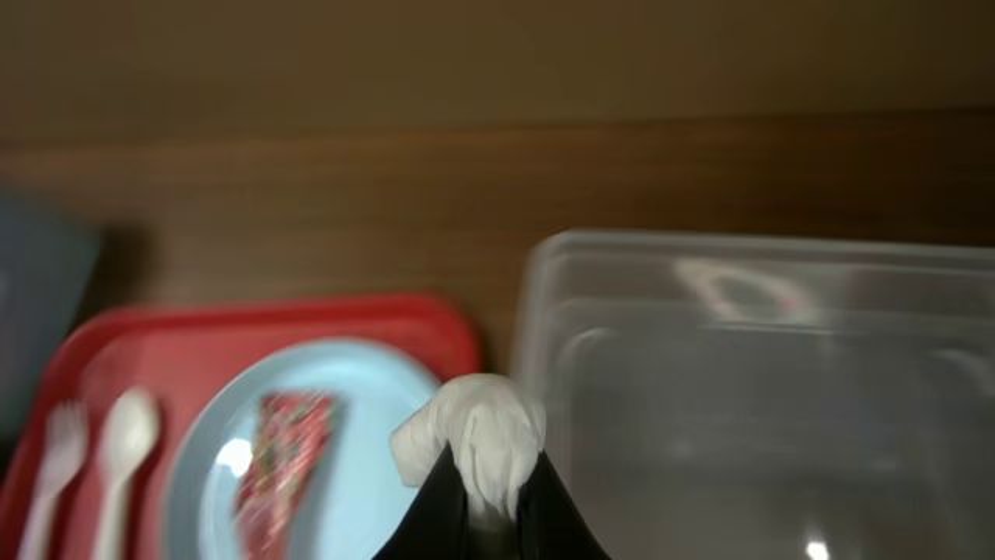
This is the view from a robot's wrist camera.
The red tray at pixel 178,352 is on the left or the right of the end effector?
left
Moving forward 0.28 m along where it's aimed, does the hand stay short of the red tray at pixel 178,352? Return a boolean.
false
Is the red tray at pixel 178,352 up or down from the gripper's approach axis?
down
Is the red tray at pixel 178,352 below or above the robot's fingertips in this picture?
above
